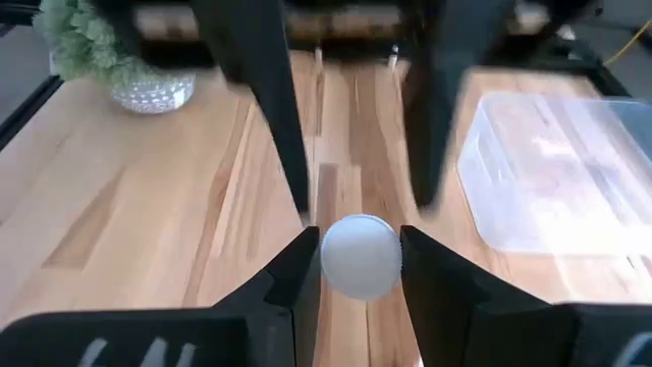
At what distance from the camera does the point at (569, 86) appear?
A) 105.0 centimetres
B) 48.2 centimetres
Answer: B
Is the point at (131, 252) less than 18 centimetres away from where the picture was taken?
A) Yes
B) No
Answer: B
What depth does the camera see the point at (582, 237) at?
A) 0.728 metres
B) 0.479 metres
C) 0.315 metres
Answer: C
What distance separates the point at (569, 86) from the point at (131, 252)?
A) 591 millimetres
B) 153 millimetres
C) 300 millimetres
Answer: A
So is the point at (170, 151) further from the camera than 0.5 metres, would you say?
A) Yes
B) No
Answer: B
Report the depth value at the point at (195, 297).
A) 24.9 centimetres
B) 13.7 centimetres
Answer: A
